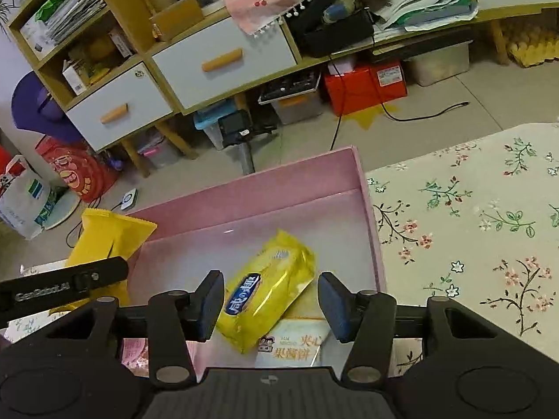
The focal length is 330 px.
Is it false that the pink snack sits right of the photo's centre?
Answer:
yes
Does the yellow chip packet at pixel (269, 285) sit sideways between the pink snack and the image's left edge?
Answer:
no
